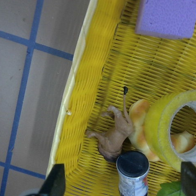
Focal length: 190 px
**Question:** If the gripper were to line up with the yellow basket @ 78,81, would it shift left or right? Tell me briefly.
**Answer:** Going by the photo, left.

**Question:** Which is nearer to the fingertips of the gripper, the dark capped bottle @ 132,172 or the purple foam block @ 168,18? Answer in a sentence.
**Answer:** I'd say the dark capped bottle.

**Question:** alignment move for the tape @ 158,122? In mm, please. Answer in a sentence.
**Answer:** Translate 54 mm to the right and 16 mm up.

